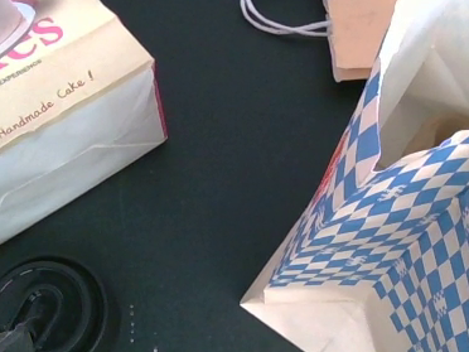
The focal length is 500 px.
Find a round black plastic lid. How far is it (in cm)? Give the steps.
Location: (53, 295)
Edges: (1, 279), (97, 346)
Span in pixels = sqrt((97 - 1)**2 + (346 - 279)**2) = 117 px
Physical span ~ 8.0 cm
Depth = focal length * physical span / span in pixels = 500 * 8.0 / 117 = 34.2 cm
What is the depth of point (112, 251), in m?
0.42
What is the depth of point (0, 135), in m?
0.33
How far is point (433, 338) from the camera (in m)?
0.27
